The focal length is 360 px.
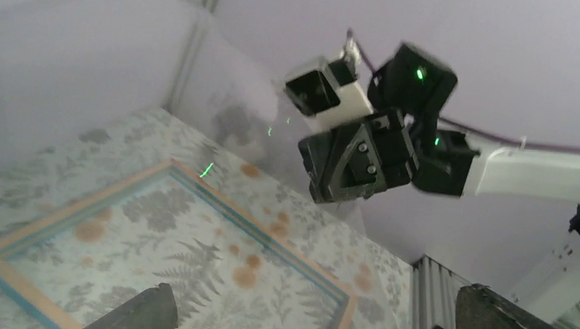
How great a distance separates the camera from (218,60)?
0.83 m

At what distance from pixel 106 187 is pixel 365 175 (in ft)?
1.45

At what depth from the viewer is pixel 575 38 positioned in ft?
2.00

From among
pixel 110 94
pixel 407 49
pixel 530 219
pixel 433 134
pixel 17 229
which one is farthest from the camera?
pixel 530 219

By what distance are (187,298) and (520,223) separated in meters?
0.71

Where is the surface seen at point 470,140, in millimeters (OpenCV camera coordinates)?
(206, -28, 402)

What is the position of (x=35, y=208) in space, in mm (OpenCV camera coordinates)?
(-355, 61, 518)

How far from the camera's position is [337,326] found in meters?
0.59

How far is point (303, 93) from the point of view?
12.56 inches

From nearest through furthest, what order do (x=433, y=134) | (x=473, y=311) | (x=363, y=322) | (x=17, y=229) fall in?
(x=473, y=311), (x=433, y=134), (x=17, y=229), (x=363, y=322)

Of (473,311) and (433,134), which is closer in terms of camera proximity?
(473,311)

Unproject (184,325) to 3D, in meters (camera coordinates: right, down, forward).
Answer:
(-0.140, 0.215, 0.482)

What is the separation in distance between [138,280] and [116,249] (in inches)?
2.28

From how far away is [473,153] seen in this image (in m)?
0.38

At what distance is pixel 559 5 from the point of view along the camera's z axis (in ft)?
1.96

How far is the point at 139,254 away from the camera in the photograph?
533 millimetres

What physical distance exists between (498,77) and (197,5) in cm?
61.4

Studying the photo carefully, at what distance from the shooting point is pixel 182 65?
84.0 cm

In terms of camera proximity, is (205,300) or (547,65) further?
(547,65)

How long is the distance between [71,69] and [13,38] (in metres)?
0.11

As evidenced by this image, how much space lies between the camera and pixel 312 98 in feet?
1.05

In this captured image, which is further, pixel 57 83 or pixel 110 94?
pixel 110 94

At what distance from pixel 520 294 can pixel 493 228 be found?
1.113 feet
